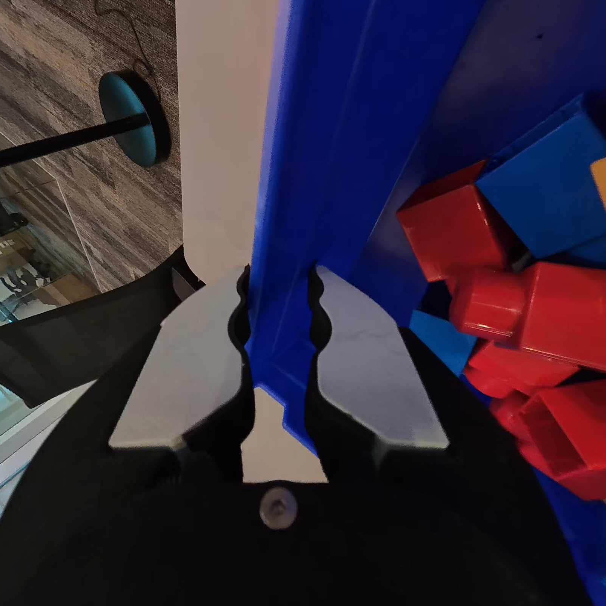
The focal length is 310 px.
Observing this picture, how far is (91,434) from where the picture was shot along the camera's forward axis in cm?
6.1

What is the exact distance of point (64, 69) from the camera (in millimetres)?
1408

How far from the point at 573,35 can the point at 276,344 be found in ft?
0.542

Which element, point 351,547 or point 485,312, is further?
point 485,312

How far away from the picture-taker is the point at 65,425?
62 millimetres

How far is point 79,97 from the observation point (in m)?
1.482

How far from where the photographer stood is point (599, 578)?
153 mm

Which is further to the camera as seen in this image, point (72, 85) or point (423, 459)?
point (72, 85)

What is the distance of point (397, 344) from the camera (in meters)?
0.088

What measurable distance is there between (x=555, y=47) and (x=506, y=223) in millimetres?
58

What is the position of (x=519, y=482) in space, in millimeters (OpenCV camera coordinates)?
(40, 33, 60)

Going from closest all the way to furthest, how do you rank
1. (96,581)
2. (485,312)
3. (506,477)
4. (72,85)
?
1. (96,581)
2. (506,477)
3. (485,312)
4. (72,85)

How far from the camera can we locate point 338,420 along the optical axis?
0.069 m

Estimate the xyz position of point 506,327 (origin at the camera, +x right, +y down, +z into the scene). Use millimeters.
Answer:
(75, 9, 120)

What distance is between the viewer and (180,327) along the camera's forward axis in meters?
0.090

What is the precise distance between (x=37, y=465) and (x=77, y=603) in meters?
0.028

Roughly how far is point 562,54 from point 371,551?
153 mm

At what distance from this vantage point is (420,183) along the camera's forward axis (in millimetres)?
149

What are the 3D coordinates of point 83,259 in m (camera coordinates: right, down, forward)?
(-2.429, -0.479, 3.178)

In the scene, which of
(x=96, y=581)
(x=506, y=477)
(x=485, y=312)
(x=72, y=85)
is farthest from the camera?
(x=72, y=85)

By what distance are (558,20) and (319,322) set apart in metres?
0.124

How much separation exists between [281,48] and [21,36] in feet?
7.905
